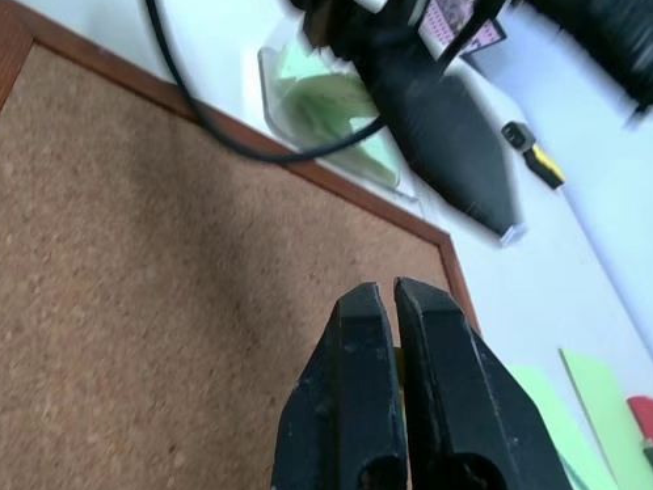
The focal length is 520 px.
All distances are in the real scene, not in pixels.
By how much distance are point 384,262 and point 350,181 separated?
0.182ft

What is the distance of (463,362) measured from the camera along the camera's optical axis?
7.1 centimetres

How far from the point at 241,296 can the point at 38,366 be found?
81 millimetres

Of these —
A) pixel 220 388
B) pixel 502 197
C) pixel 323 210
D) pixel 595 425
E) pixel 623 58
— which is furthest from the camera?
pixel 595 425

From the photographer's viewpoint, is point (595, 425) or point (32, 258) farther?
point (595, 425)

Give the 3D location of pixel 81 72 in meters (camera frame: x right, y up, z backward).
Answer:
(-0.104, 0.073, -0.220)

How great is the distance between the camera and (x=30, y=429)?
13.5cm

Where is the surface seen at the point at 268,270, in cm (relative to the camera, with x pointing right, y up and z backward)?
(-2.5, -1.1, -22.8)

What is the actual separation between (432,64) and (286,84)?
18.7cm

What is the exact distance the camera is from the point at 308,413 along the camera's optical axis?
66 millimetres

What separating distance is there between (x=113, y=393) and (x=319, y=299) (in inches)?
4.18

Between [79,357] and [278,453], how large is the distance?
11.3cm

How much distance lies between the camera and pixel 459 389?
0.067 m

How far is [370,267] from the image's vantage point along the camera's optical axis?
0.283 m

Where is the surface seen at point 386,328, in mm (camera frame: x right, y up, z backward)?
(9, -12, -76)

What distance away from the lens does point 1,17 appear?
0.206 meters

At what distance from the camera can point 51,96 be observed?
20.2 cm

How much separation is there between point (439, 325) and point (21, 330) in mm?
125

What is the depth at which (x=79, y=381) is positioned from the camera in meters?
0.149

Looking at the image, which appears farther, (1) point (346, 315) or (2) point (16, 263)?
(2) point (16, 263)

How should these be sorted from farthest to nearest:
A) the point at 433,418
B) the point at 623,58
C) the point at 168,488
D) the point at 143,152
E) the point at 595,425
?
the point at 595,425 → the point at 143,152 → the point at 168,488 → the point at 623,58 → the point at 433,418

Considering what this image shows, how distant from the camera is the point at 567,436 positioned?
1.162ft
